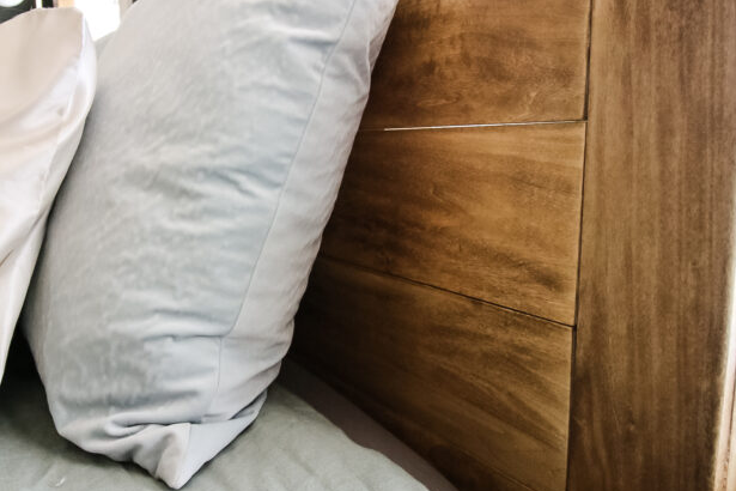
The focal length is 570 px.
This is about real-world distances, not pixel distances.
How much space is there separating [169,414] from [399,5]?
1.39 feet

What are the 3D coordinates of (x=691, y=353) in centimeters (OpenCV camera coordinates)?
(20, 7, 39)

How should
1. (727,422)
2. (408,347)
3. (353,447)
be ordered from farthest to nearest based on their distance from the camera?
(408,347), (353,447), (727,422)

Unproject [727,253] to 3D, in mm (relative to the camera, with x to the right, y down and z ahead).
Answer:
(209, 4, 367)

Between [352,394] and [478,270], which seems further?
[352,394]

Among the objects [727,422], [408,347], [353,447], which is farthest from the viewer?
[408,347]

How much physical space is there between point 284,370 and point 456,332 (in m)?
0.24

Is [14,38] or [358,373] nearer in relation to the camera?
[14,38]

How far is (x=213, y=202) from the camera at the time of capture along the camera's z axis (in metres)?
0.42

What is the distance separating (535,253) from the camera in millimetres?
457

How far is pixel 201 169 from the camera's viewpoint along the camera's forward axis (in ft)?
1.37

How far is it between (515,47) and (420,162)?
130 millimetres

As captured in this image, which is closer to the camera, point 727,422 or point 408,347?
point 727,422

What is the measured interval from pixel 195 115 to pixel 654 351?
36 cm

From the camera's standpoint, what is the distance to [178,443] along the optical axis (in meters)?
0.42

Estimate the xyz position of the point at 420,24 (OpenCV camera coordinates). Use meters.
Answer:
(0.05, -0.21, 0.53)

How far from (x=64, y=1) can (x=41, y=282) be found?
2.37m

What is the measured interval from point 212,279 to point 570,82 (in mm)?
302

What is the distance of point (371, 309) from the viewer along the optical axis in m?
0.61

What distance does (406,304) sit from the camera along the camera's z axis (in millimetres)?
565

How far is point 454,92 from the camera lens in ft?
1.65

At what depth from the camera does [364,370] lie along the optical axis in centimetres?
63

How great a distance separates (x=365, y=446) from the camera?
527 millimetres
